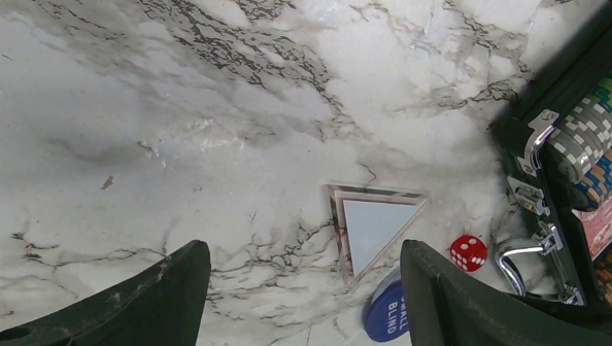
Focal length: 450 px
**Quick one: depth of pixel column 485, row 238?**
31 cm

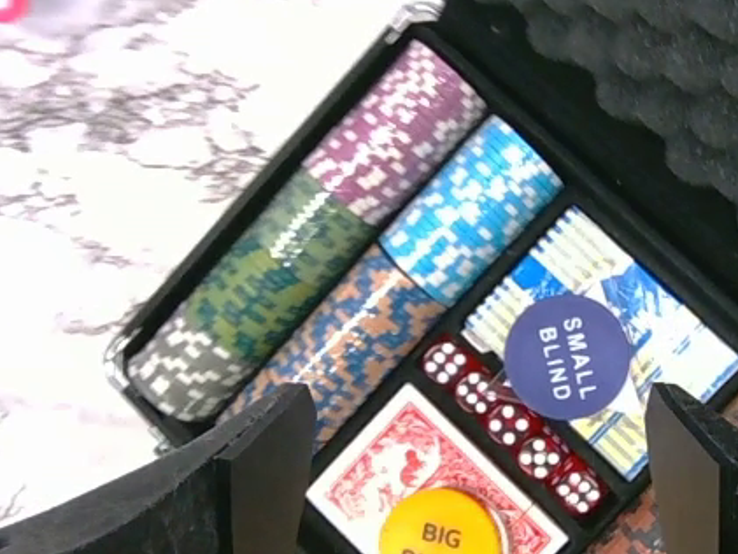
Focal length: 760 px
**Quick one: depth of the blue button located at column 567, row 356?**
28 cm

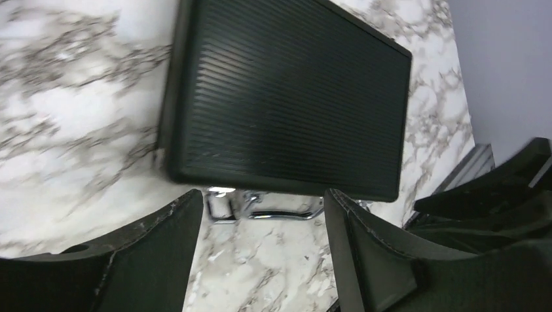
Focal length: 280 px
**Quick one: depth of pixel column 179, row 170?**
21 cm

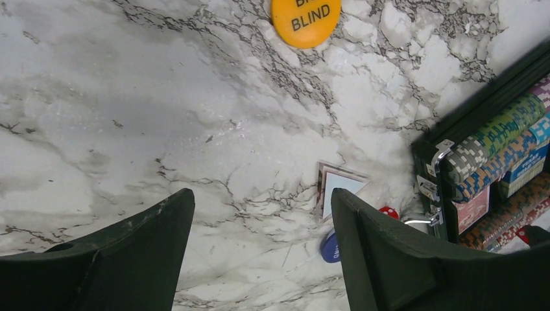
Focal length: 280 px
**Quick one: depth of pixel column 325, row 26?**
18 cm

